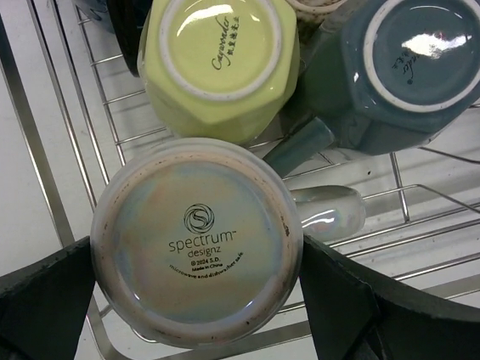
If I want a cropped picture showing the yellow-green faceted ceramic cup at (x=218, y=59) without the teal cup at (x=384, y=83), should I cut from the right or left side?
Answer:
right
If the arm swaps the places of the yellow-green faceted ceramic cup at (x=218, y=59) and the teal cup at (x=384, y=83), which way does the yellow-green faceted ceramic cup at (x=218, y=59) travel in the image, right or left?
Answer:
right
